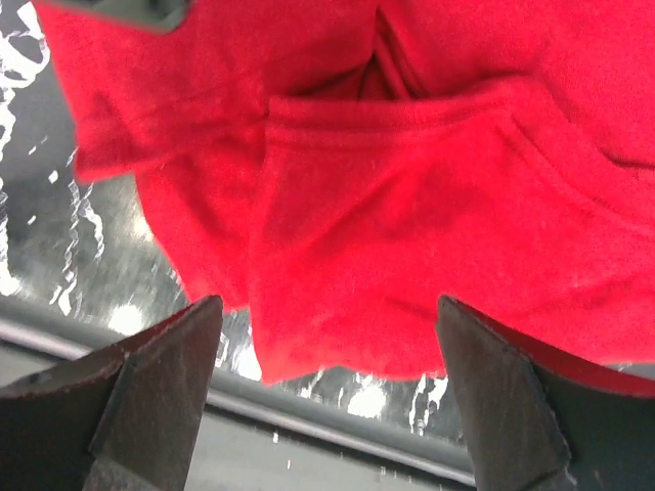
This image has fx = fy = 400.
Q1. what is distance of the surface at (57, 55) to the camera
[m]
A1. About 0.167 metres

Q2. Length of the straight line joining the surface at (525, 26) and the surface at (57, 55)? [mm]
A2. About 198 millimetres

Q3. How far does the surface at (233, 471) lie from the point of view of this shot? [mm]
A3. About 292 millimetres

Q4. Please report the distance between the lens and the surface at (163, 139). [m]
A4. About 0.163 metres

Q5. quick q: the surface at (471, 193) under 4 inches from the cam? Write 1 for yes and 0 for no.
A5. 0

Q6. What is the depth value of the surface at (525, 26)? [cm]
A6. About 16.8 centimetres

